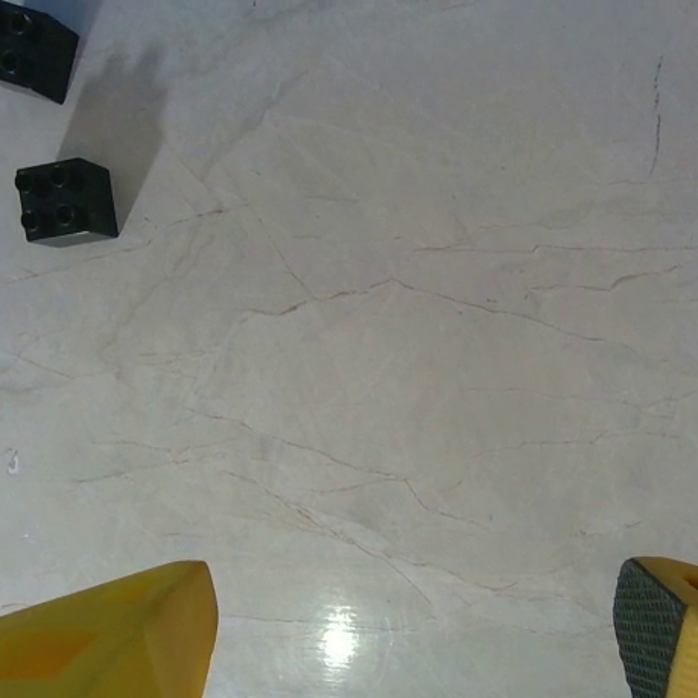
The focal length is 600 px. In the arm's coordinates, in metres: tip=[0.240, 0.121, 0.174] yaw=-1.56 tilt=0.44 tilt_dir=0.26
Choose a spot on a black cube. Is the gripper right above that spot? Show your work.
Black cube: pixel (23, 46)
Going straight down, the gripper lands at: (458, 436)
Offset right in the picture: about -0.178 m
Offset up in the picture: about 0.166 m
Picture right, in the arm's axes = (cos(yaw), sin(yaw)) = (cos(-1.56), sin(-1.56)) = (0.011, -1.000)
Picture up, in the arm's axes = (-sin(yaw), cos(yaw)) = (1.000, 0.011)
Move = offset right * picture right + offset up * picture up = -0.178 * (0.011, -1.000) + 0.166 * (1.000, 0.011) = (0.164, 0.180) m
Target = tip + move = (0.240, 0.121) + (0.164, 0.180) = (0.404, 0.301) m
Distance to move = sqrt(0.164^2 + 0.180^2) = 0.244 m
Lined up (within 0.02 m)? 0.244 >= 0.02, so no
